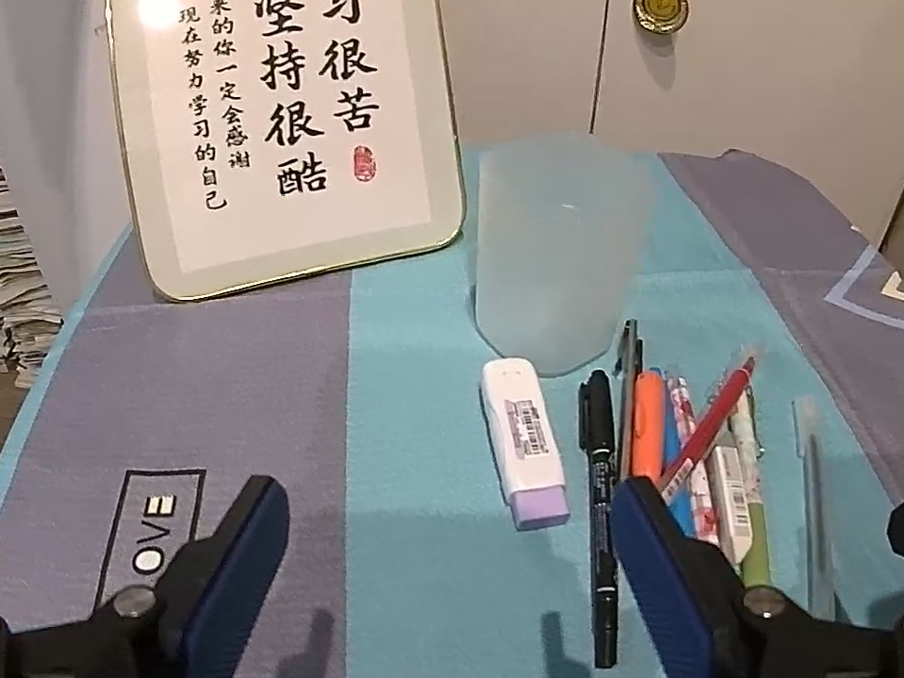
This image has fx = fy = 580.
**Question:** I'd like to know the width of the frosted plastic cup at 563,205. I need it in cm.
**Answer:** 7.3 cm

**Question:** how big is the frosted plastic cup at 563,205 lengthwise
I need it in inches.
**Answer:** 4.5 in

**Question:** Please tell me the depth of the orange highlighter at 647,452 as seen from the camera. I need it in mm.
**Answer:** 231 mm

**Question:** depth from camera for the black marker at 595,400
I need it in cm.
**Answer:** 25.8 cm

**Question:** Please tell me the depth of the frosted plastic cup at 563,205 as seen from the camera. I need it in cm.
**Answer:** 21.4 cm

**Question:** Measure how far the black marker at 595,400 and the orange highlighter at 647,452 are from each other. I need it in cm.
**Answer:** 3.7 cm

